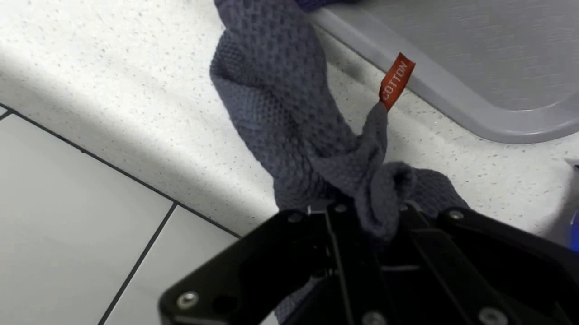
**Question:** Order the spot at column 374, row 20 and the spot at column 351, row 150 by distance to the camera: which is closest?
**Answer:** The spot at column 351, row 150

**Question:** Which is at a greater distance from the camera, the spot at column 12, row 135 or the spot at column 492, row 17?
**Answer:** The spot at column 12, row 135

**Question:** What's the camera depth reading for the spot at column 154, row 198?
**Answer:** Around 40.0 cm

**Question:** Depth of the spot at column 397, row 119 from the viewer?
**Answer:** Around 27.8 cm

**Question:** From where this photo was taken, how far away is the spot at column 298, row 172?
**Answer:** Around 15.3 cm

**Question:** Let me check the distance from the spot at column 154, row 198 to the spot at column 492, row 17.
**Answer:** Around 37.8 cm

